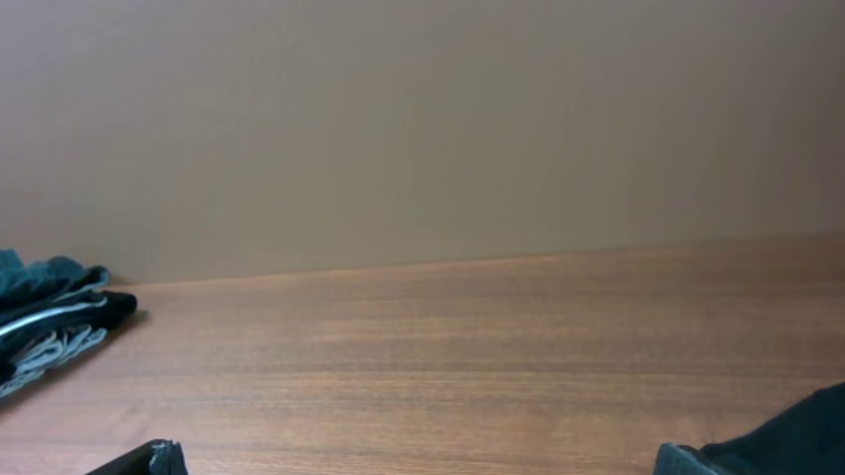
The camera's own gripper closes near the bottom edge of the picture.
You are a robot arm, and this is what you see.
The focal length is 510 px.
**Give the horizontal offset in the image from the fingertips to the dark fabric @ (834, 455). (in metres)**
0.235 m right.

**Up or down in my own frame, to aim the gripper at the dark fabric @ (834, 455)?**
Down.

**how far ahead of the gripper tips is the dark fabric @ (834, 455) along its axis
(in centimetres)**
15.0 cm.

